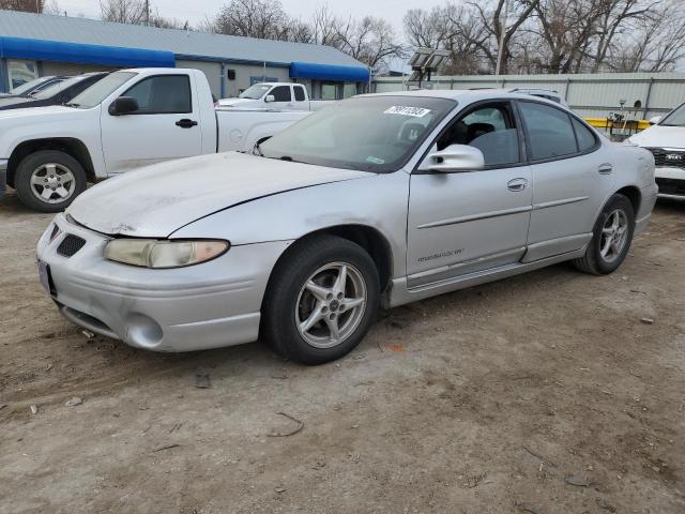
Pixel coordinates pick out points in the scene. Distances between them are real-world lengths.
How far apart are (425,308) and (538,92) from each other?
6202 millimetres

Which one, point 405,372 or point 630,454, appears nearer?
point 630,454

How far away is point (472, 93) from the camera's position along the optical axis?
13.6 ft

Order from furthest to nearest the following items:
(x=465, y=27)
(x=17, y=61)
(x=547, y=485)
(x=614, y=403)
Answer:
1. (x=465, y=27)
2. (x=17, y=61)
3. (x=614, y=403)
4. (x=547, y=485)

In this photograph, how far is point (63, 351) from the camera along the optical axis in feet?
11.1

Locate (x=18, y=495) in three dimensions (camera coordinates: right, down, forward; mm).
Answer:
(-1246, 917, 2227)

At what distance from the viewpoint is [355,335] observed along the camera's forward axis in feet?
11.3

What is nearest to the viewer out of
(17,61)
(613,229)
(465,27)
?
(613,229)

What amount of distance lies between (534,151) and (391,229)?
158 cm

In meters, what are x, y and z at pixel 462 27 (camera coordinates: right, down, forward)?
(10.33, -19.69, 49.59)

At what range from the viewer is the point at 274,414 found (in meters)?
2.84

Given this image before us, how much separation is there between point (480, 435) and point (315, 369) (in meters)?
0.99

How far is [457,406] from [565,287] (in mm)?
2416

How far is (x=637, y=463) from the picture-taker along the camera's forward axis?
2.60m

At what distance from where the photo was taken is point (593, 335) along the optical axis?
3990 mm

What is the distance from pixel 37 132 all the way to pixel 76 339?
168 inches

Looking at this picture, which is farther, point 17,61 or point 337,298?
point 17,61

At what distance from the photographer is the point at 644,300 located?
4.75 meters

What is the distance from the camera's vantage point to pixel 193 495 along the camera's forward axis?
227cm

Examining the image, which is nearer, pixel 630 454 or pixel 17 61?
pixel 630 454

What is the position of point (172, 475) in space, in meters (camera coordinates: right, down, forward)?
(-0.70, 0.90, 2.37)

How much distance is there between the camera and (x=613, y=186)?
492 centimetres

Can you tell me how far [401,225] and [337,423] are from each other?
126cm
